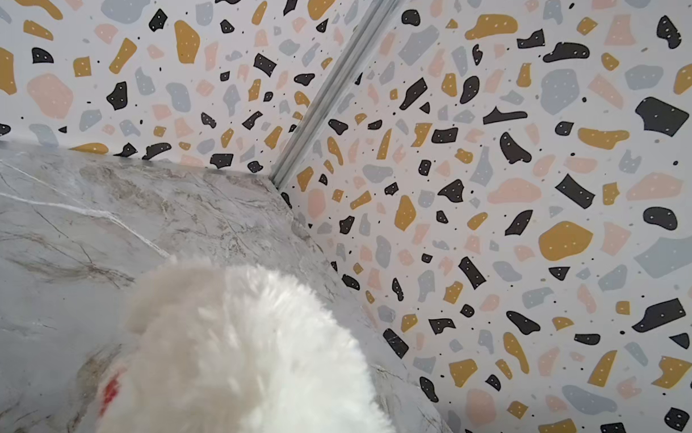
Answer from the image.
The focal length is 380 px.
distance from camera to the point at column 629, row 258 (millimetres): 644
measured depth of the point at column 490, row 87 (millimetres): 744
depth of the point at column 158, row 68 (millimetres): 572
viewer distance to the point at column 444, row 182 (millimetres): 766
the point at column 269, row 357 observed depth (millimetres): 90
the point at column 383, row 173 distance to camera (millimetres): 819
camera-to-point at column 335, row 198 distance (millimetres): 863
Euclidean the point at column 629, row 258–the point at column 335, row 198 (millimetres): 491
